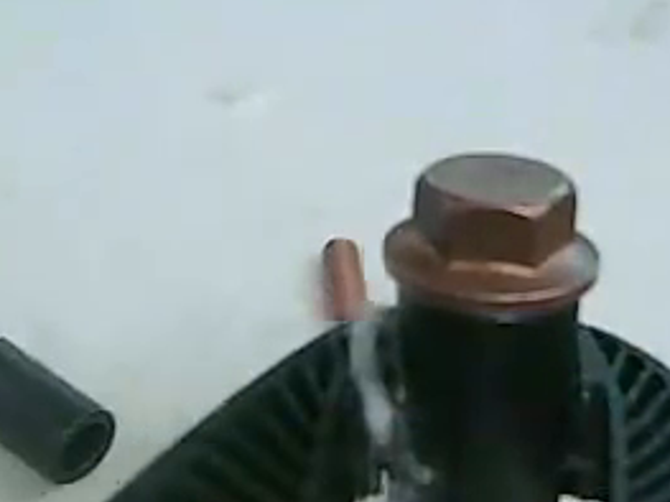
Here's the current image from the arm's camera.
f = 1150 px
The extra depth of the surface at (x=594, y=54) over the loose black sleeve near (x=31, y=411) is 11 cm.
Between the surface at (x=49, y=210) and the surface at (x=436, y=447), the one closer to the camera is the surface at (x=436, y=447).
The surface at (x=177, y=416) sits 26 cm from the camera.
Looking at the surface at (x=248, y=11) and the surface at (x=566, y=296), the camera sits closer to the surface at (x=566, y=296).
